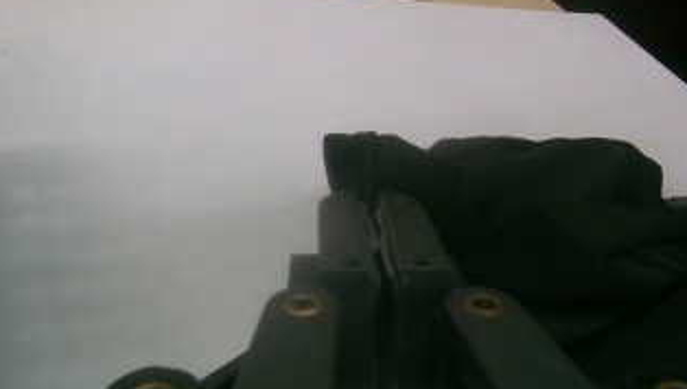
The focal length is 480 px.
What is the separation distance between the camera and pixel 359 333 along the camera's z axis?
81 mm

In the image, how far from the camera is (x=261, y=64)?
28.9 centimetres

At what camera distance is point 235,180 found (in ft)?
0.729

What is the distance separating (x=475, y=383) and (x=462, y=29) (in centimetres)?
40.7

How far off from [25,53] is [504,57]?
351 millimetres

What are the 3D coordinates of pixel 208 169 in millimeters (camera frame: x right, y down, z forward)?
(-64, -12, 221)

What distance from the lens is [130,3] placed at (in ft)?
0.932

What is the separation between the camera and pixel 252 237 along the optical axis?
205 mm

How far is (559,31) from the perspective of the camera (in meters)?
0.496

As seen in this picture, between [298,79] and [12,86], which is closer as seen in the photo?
[12,86]

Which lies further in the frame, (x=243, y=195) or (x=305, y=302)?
(x=243, y=195)

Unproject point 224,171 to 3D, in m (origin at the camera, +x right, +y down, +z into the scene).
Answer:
(-0.057, -0.011, 0.224)

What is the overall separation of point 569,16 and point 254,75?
42.2cm

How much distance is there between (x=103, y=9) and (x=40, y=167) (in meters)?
0.128

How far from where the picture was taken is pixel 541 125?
35.7cm

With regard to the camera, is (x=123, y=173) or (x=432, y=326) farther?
(x=123, y=173)

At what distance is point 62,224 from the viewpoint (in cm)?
17.8
